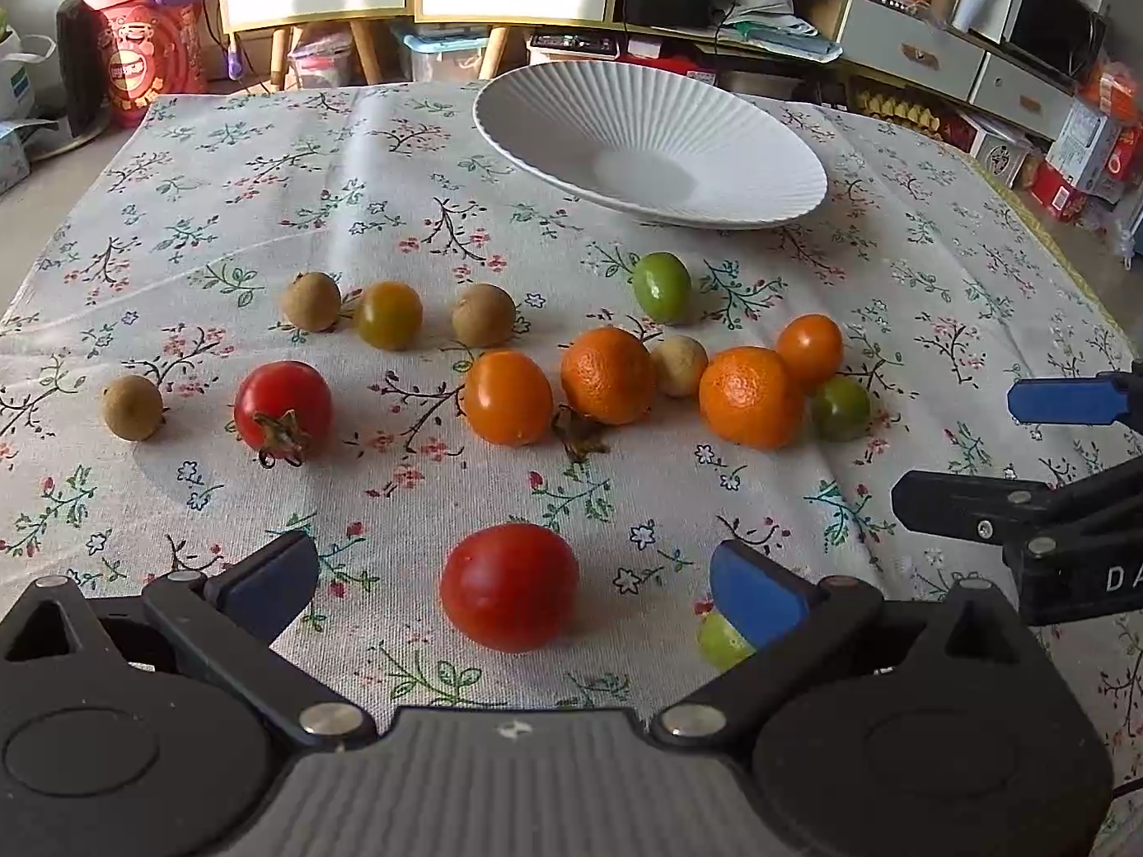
Before the grasp: does the red tomato at pixel (508, 587) fit within a 5 cm grip aperture?
yes
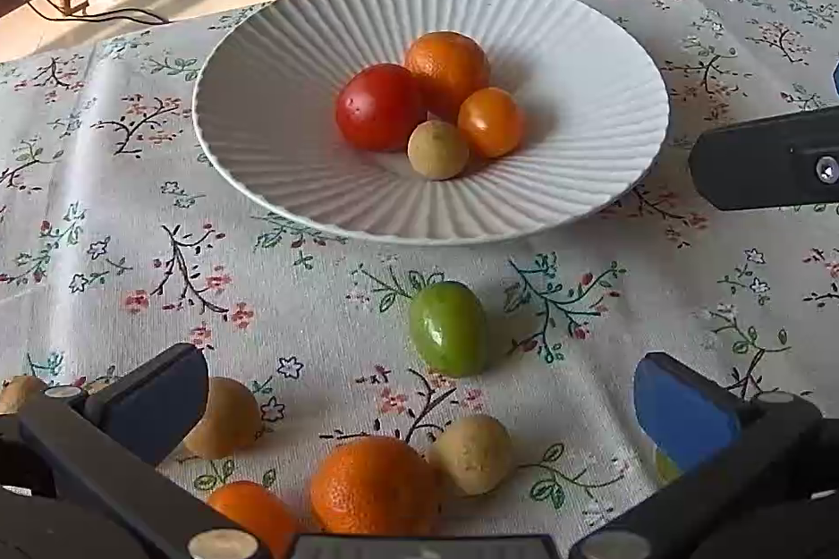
Before the grasp: does the green fruit at pixel (448, 328) fit within a 5 cm grip aperture?
yes
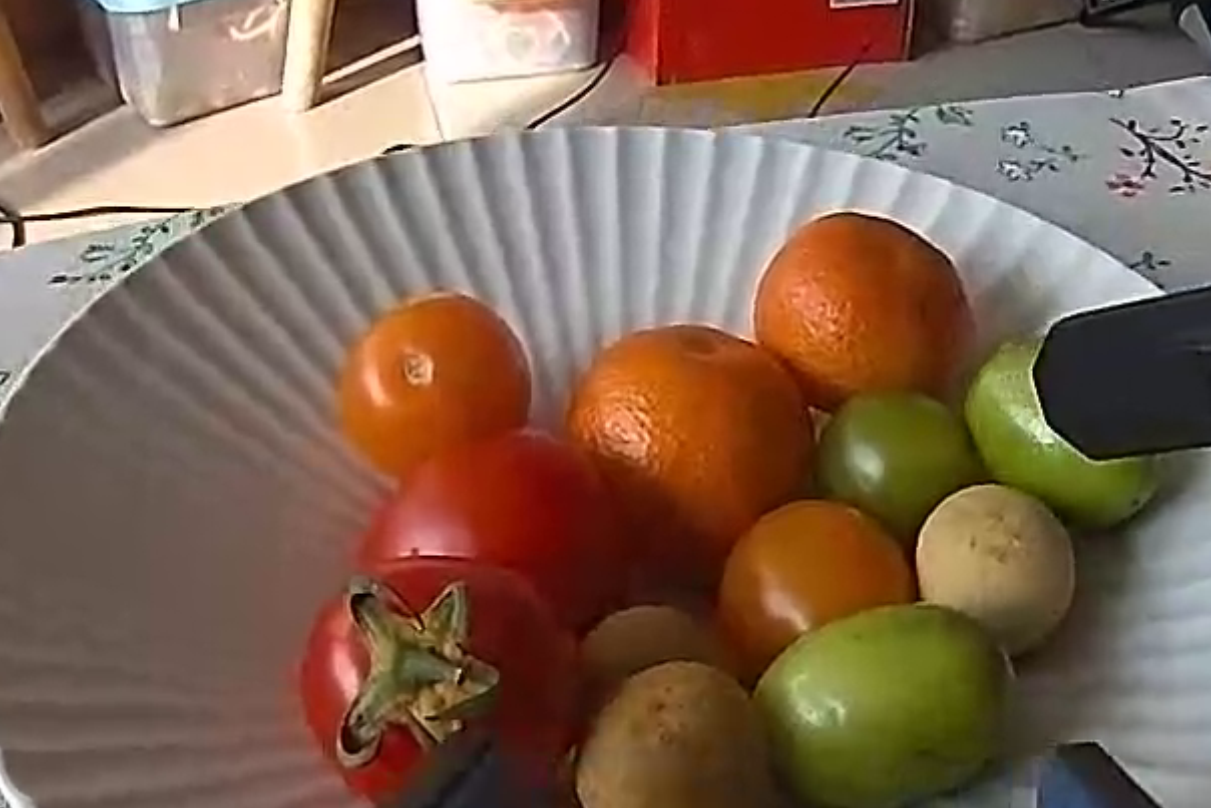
Before the grasp: does the large green fruit at pixel (879, 710) fit within a 6.8 cm grip aperture?
yes
